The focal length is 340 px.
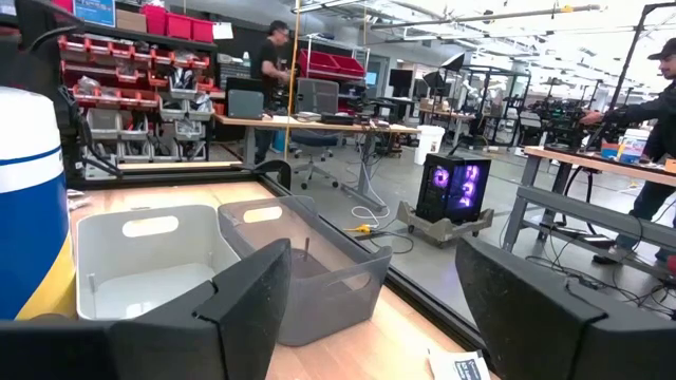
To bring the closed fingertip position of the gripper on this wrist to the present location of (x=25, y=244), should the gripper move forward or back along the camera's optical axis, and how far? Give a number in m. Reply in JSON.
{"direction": "forward", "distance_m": 0.097}

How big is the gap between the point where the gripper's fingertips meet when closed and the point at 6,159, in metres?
0.211

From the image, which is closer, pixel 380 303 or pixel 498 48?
pixel 380 303

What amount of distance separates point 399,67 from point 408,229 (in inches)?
126.32

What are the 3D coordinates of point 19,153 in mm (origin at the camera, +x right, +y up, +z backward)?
(-180, 21, -191)

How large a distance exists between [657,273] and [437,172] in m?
1.352

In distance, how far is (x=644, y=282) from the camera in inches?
82.74

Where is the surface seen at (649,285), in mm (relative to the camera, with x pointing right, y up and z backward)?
(1890, -575, -2065)

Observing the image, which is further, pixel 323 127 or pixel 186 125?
pixel 323 127

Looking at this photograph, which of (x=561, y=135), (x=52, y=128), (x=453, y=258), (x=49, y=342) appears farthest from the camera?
(x=453, y=258)

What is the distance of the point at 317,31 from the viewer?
460.2 cm

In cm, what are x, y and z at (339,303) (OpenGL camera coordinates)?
(0.0, -11.3, -34.5)

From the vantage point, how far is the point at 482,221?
2463mm

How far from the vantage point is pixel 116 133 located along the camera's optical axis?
1.770m

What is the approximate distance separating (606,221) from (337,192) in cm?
195.2

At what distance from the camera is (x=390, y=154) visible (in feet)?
14.918

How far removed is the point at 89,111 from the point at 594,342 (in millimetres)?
2141

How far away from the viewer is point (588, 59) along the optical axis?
4.225 m

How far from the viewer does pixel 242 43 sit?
3570 millimetres

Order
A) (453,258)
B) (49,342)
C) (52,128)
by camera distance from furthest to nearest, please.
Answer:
(453,258) → (52,128) → (49,342)

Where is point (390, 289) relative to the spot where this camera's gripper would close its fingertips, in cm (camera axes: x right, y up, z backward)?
(5.7, -11.1, -34.0)

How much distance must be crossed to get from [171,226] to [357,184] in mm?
2713

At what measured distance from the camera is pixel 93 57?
1638mm

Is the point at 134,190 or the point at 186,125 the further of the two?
the point at 186,125

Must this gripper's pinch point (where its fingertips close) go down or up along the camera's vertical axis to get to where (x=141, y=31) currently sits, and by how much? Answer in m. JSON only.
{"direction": "up", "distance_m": 0.789}

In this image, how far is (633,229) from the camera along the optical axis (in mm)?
1751

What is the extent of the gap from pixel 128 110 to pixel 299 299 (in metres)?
1.921
